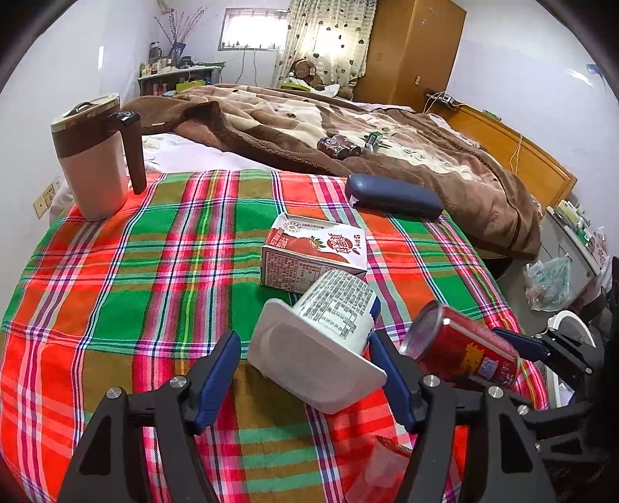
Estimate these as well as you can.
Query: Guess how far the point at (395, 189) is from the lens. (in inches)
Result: 11.1
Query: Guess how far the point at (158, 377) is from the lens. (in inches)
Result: 4.4
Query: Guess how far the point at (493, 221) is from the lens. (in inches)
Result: 24.8
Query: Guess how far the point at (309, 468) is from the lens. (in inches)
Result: 3.8
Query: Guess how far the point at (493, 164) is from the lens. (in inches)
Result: 32.1
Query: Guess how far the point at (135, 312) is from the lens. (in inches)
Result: 5.4
